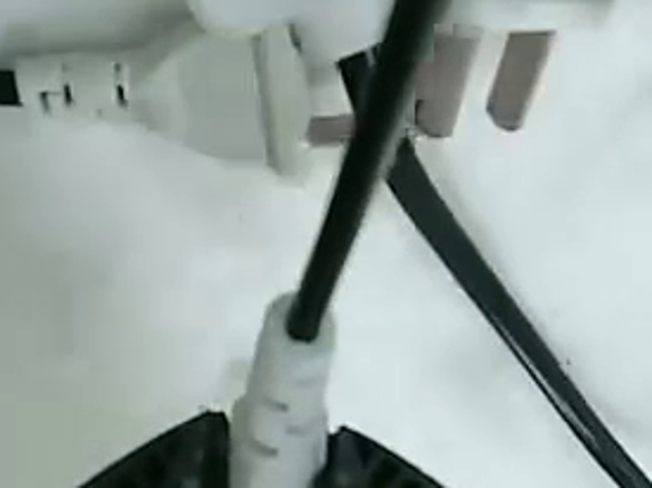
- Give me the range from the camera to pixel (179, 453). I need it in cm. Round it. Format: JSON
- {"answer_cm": 12}
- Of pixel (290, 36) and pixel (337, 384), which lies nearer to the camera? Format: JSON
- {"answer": "pixel (290, 36)"}
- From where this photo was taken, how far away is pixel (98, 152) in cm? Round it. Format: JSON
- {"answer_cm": 16}
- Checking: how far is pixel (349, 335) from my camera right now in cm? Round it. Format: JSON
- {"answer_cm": 17}
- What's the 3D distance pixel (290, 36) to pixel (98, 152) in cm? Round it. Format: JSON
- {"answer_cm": 4}
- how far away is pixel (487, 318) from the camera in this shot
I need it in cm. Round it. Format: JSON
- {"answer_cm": 16}
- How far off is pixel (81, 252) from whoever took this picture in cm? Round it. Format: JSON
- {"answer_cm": 17}
